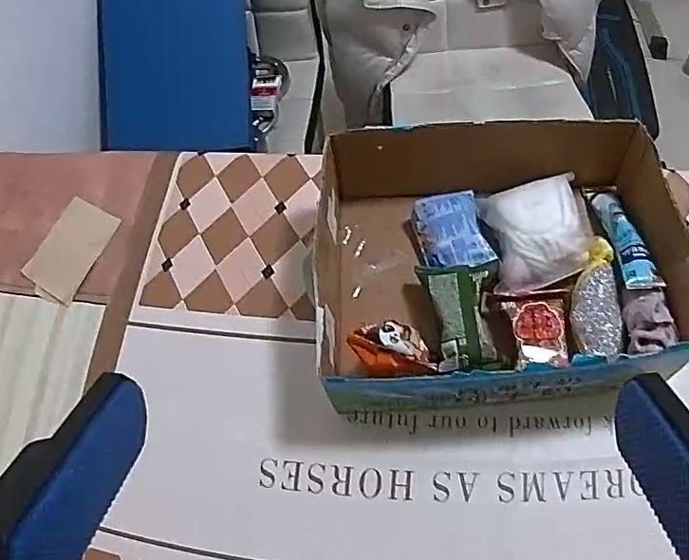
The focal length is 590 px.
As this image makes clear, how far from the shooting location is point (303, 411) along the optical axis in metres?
0.538

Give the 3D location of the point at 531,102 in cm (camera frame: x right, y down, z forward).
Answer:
(37.4, -34.8, 108.2)

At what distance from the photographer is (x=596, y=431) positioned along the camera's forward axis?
0.499 m

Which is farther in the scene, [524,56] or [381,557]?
[524,56]

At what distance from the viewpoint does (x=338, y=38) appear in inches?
44.55

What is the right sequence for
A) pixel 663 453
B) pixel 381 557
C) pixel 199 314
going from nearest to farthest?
1. pixel 663 453
2. pixel 381 557
3. pixel 199 314

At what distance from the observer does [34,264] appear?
2.103ft

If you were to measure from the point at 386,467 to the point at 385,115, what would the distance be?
0.800 metres

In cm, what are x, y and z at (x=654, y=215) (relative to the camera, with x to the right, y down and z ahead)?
(30.6, -5.7, 51.8)

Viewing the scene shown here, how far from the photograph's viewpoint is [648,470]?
9.6cm

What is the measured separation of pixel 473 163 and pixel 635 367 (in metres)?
0.270

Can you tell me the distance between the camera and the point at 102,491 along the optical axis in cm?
9.6

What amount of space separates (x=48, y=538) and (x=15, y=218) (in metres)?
0.723

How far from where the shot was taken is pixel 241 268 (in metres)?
0.616

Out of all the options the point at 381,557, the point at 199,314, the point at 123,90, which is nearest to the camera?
the point at 381,557

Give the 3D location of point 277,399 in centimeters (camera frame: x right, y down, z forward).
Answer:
(-6.4, 11.4, 54.5)

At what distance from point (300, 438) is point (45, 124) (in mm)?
724

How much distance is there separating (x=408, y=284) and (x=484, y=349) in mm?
118

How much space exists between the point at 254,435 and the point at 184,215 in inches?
10.66

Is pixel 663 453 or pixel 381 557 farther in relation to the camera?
pixel 381 557

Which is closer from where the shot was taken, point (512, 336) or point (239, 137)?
point (512, 336)

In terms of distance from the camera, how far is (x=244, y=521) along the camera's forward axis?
19.37 inches

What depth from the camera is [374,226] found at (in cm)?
61.6
